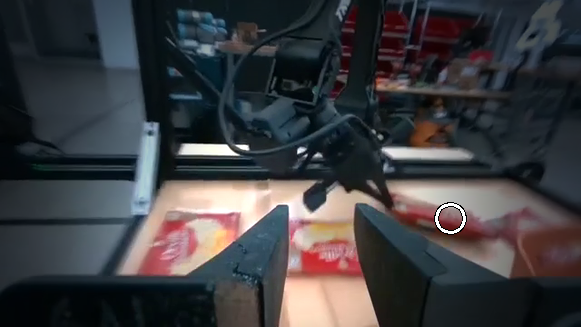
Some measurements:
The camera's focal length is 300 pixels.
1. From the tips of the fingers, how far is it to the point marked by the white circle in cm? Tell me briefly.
40.4 cm away.
